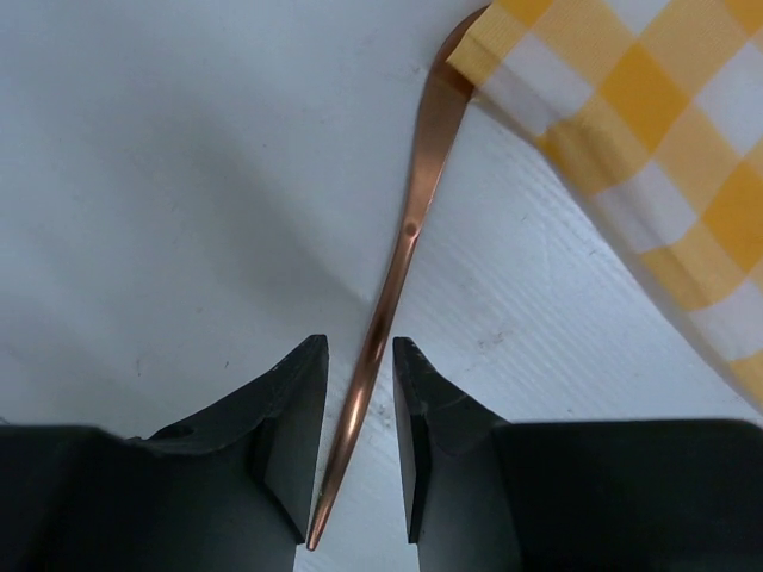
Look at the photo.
distance, fingertips to the yellow-checked cloth at (644, 156) (centimeters)	10.0
the copper utensil handle at (411, 228) forward distance from tips along the tool axis (centimeters)	3.6
L/R of the copper utensil handle at (411, 228) w.r.t. gripper	right
